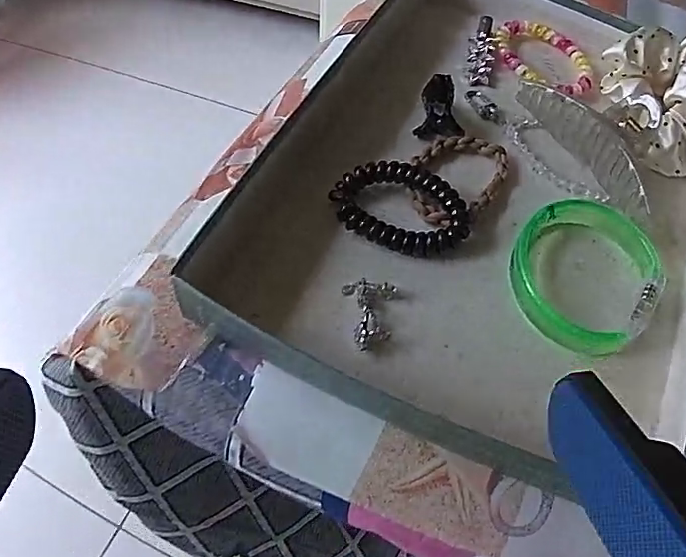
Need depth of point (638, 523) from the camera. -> ~0.079 m.
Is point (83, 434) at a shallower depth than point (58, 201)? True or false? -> True.
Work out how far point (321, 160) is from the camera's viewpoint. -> ~0.304 m.
